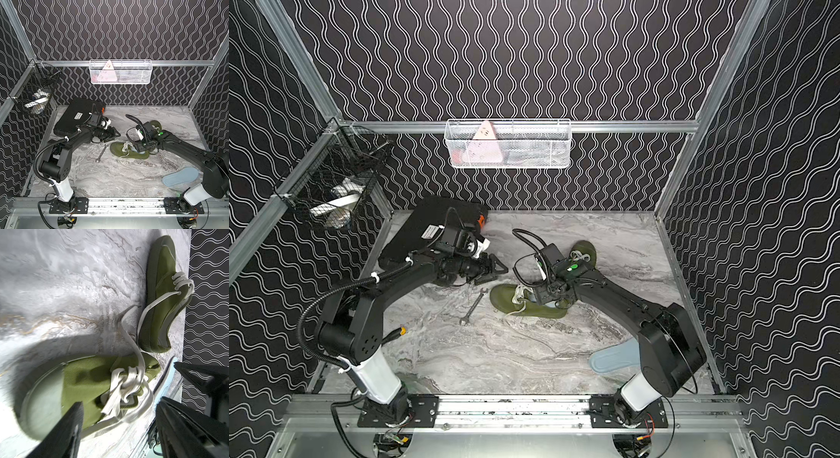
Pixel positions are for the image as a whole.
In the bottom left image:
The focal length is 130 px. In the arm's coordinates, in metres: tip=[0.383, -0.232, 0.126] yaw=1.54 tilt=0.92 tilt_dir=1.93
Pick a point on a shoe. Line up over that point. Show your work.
Shoe: pixel (83, 379)
Going straight down, the gripper lands at: (63, 375)
Error right in the image ≈ 0.019 m
Error up in the image ≈ -0.009 m
Image right, in the arm's axes = (cos(yaw), sin(yaw)) = (cos(1.54), sin(1.54)) = (0.031, 1.000)
Image up, in the arm's axes = (-sin(yaw), cos(yaw)) = (-1.000, 0.031)
Move = error right * image right + error up * image up = 0.019 * (0.031, 1.000) + (-0.009) * (-1.000, 0.031) = (0.010, 0.019) m
Target = tip + move = (0.383, -0.232) + (0.010, 0.019) = (0.393, -0.213) m
Distance to move = sqrt(0.010^2 + 0.019^2) = 0.021 m
Lined up already (within 0.02 m)? 0.021 >= 0.02, so no
